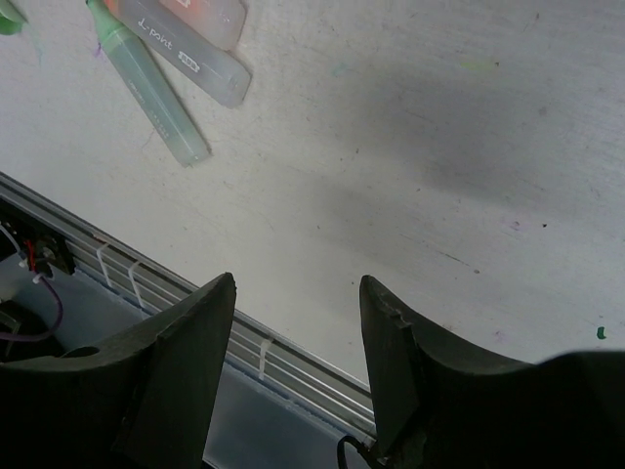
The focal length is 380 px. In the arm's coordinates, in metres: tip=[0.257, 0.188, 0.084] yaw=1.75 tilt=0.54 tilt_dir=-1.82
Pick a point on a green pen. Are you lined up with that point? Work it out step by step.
Green pen: pixel (124, 49)
Spot straight below the gripper: (368, 197)
Offset right in the image ≈ -0.141 m
Offset up in the image ≈ 0.059 m
Image right, in the arm's axes = (cos(yaw), sin(yaw)) = (cos(1.75), sin(1.75)) = (-0.178, 0.984)
Image up, in the arm's axes = (-sin(yaw), cos(yaw)) = (-0.984, -0.178)
Move = offset right · image right + offset up · image up = -0.141 · (-0.178, 0.984) + 0.059 · (-0.984, -0.178) = (-0.033, -0.149) m
Target = tip + move = (0.257, 0.188) + (-0.033, -0.149) = (0.224, 0.039) m
Length of the move = √((-0.033)² + (-0.149)²) = 0.153 m
Lined up (within 0.02 m)? 0.153 ≥ 0.02, so no
